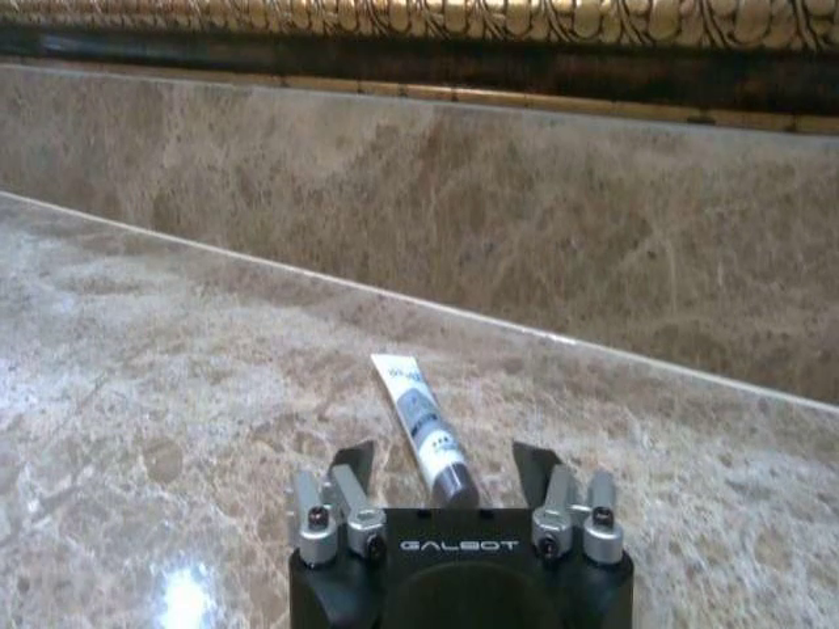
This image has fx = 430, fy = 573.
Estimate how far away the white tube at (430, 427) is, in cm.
23.7
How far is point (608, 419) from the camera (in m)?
0.27
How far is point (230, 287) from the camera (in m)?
0.39
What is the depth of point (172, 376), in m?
0.30
